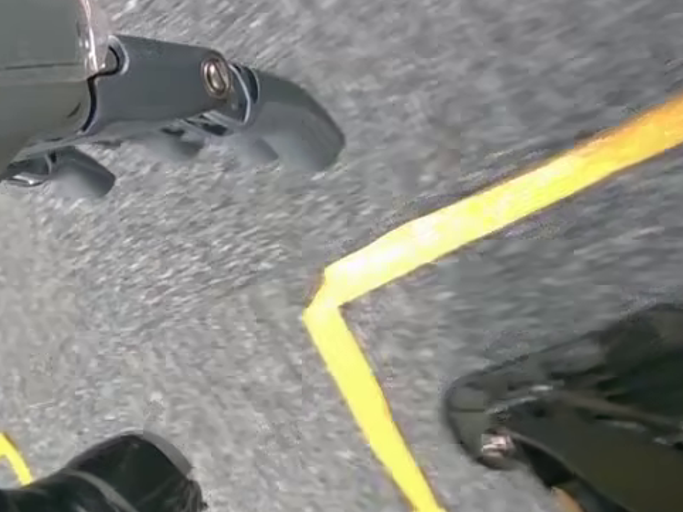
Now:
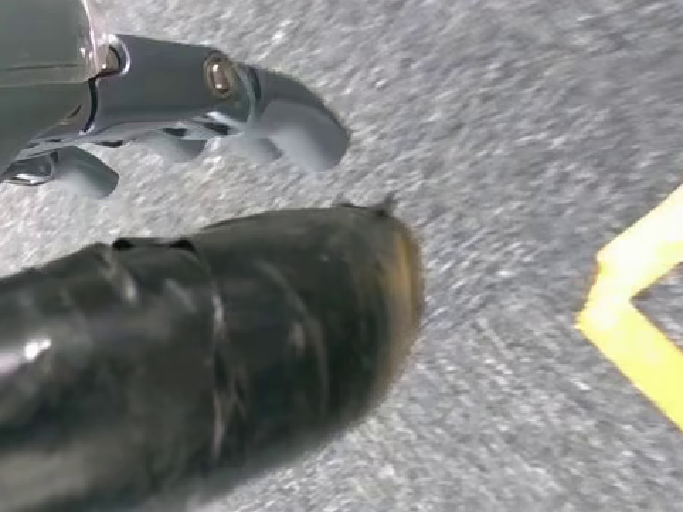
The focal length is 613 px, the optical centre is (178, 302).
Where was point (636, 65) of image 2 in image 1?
[377, 137]
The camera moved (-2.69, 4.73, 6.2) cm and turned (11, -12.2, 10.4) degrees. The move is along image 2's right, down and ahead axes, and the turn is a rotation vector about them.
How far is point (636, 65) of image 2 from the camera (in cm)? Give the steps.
In image 1: (377, 137)
Lens distortion: too large to triangulate
Depth: about 25.2 cm
